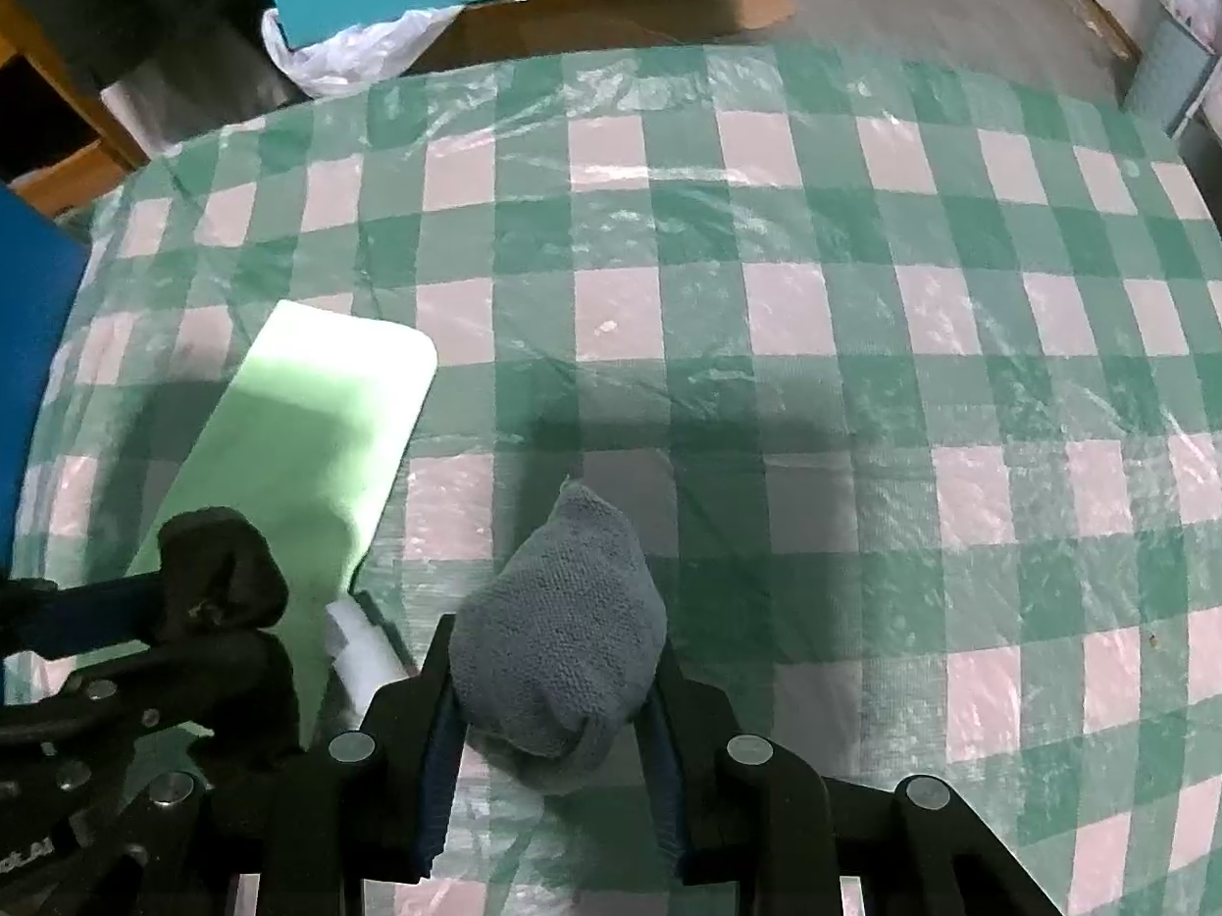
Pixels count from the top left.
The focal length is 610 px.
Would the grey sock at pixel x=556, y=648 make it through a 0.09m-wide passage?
Yep
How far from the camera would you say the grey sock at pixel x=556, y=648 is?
8.8cm
